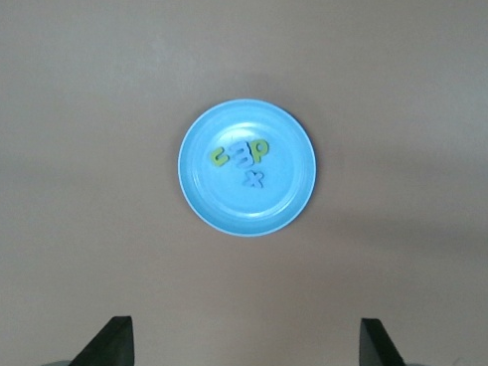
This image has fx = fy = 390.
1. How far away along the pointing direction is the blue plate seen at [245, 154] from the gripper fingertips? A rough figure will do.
approximately 41 centimetres
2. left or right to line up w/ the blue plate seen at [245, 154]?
left
